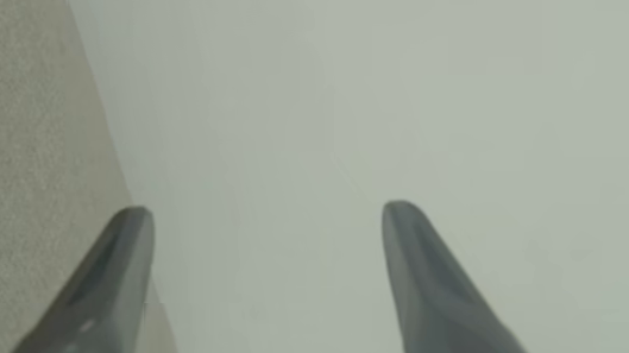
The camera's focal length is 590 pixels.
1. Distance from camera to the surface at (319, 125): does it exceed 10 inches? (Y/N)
Y.
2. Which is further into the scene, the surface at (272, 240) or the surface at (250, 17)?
The surface at (272, 240).
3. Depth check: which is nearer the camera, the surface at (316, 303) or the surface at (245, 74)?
The surface at (245, 74).
